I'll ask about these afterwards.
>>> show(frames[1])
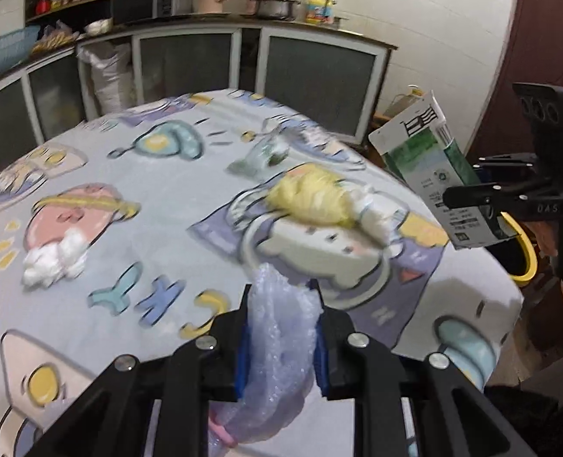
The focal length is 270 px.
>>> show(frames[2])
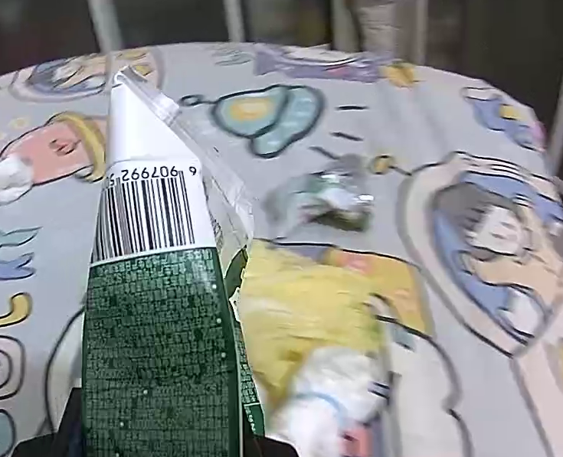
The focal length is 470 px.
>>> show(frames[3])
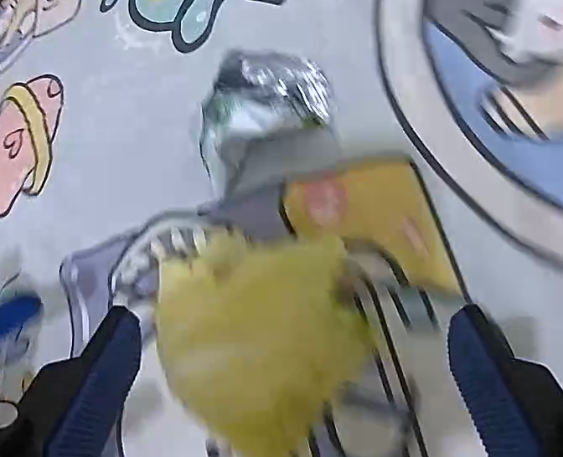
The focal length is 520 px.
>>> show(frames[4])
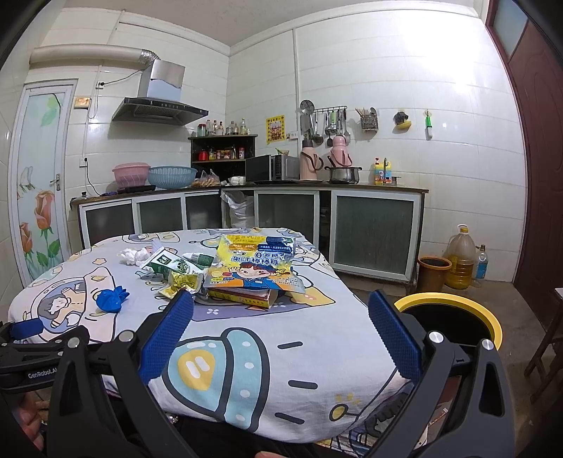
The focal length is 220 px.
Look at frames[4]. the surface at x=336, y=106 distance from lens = 183 cm
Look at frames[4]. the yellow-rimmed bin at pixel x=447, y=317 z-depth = 38 cm
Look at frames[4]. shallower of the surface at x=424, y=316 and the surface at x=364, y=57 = The surface at x=424, y=316
